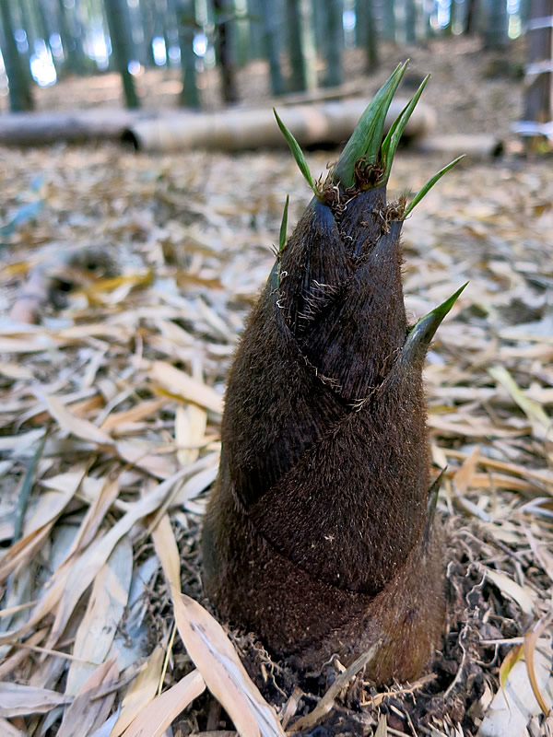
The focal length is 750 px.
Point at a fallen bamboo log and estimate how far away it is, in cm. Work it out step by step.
Position in the image: (263, 126)
Edges: (122, 137), (434, 118)
Size in pixels = √((434 − 122)² + (137 − 118)²) = 313 px
Physical size ≈ 83.3 cm
Depth = focal length × physical size / size in pixels = 750 × 83.3 / 313 = 199.6 cm
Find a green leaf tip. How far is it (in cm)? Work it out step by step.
Position in the image: (368, 131)
Edges: (340, 184), (407, 59)
Size in pixels = √((407 − 340)² + (184 − 59)²) = 142 px
Physical size ≈ 5.3 cm
Depth = focal length × physical size / size in pixels = 750 × 5.3 / 142 = 28.0 cm
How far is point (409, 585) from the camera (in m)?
0.36
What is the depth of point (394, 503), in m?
0.34
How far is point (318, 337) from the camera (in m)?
0.31
